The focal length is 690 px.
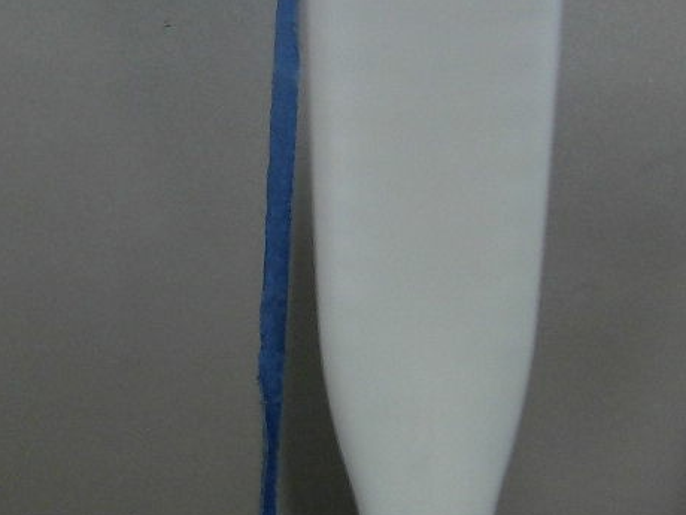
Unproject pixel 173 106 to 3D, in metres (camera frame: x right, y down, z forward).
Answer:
(-0.063, -0.056, 0.260)

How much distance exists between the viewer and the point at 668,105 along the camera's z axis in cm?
24.8

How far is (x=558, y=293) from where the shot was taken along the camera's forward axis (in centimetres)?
25.3

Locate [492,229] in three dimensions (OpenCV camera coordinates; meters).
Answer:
(0.025, -0.005, 0.116)

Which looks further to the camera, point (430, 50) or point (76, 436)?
point (76, 436)

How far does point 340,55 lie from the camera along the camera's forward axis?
116 millimetres

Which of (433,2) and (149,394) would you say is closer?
(433,2)

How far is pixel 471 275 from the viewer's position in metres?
0.115

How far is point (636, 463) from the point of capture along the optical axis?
25.3 centimetres

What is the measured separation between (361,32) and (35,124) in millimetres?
192

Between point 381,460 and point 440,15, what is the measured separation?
7.4cm

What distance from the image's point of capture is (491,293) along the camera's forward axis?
0.382 ft

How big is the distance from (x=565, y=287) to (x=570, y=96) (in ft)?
0.229

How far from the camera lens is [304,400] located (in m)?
0.259

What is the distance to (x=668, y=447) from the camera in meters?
0.252

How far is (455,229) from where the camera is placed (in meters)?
0.114

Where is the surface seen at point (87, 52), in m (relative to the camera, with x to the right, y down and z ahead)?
(-0.096, -0.077, 0.261)

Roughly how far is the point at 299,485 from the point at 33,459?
0.103 metres

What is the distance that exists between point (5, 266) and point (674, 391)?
0.255 meters

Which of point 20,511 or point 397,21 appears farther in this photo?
point 20,511
